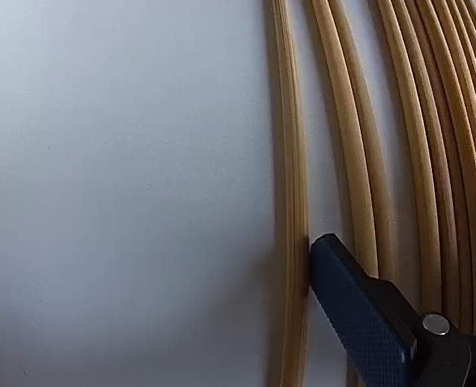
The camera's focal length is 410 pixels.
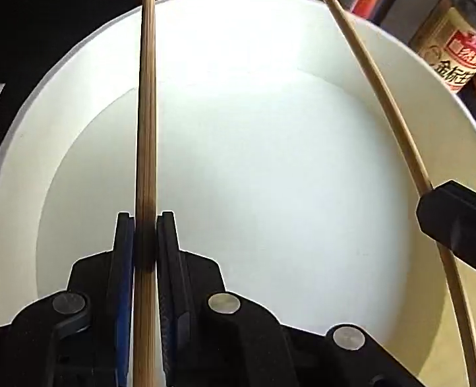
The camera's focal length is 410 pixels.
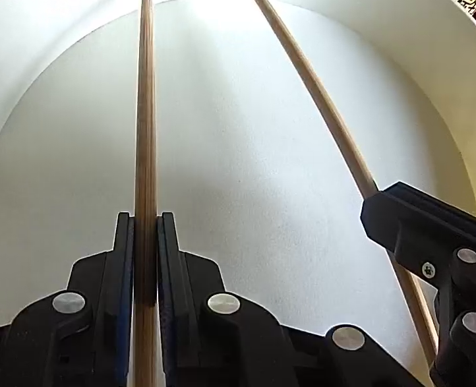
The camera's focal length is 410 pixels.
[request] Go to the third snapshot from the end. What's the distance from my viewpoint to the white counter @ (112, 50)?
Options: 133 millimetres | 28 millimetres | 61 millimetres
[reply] 133 millimetres
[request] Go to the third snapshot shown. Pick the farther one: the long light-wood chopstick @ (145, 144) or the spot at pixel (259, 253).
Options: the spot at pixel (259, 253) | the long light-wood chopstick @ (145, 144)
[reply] the spot at pixel (259, 253)
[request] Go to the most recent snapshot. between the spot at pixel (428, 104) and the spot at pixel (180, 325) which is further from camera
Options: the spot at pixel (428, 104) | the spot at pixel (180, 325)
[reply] the spot at pixel (428, 104)
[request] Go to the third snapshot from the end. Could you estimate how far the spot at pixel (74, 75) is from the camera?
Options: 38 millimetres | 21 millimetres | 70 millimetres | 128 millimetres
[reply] 128 millimetres
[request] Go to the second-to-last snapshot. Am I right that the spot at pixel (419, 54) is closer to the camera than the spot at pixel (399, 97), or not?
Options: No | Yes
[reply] No
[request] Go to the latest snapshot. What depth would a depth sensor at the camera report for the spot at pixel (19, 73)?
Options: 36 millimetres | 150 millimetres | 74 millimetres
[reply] 150 millimetres
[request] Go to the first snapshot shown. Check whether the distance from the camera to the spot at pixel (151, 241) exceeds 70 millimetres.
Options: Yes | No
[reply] Yes
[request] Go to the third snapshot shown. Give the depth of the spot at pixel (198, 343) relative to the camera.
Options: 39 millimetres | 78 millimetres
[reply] 78 millimetres
